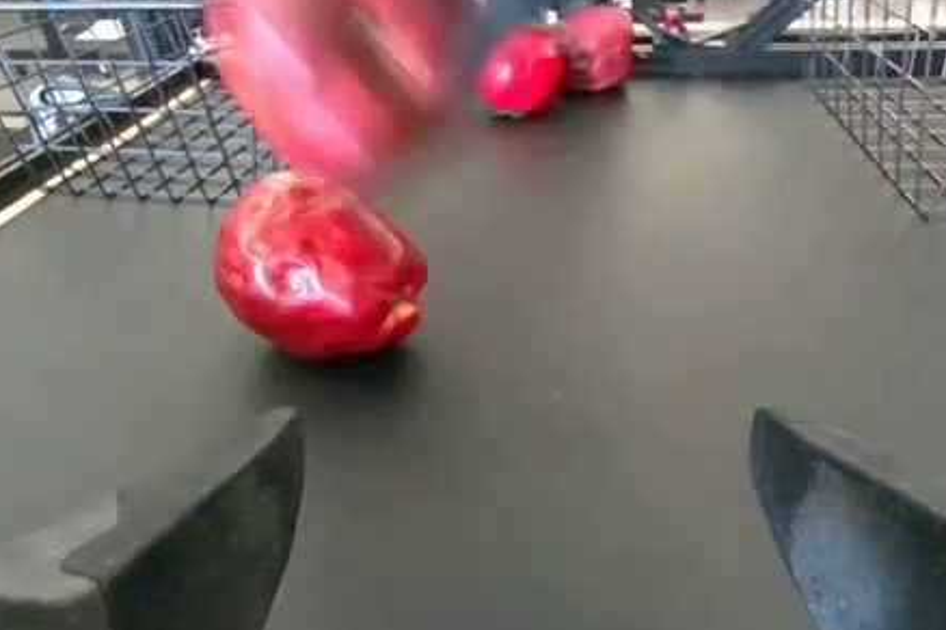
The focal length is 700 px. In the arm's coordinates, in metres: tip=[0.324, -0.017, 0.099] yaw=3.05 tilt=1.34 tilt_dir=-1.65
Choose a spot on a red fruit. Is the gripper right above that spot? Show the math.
Red fruit: at (318, 264)
Where the gripper would land: below the image
Offset right in the image: about -0.070 m
Offset up in the image: about 0.152 m
Image right, in the arm's axes = (cos(yaw), sin(yaw)) = (cos(3.05), sin(3.05)) = (-0.996, 0.091)
Image up, in the arm's axes = (-sin(yaw), cos(yaw)) = (-0.091, -0.996)
Move = offset right * image right + offset up * image up = -0.070 * (-0.996, 0.091) + 0.152 * (-0.091, -0.996) = (0.056, -0.158) m
Goal = tip + move = (0.324, -0.017) + (0.056, -0.158) = (0.380, -0.175) m
Length of the move = sqrt(0.056^2 + (-0.158)^2) = 0.168 m
Lined up (within 0.02 m)? 0.168 >= 0.02, so no
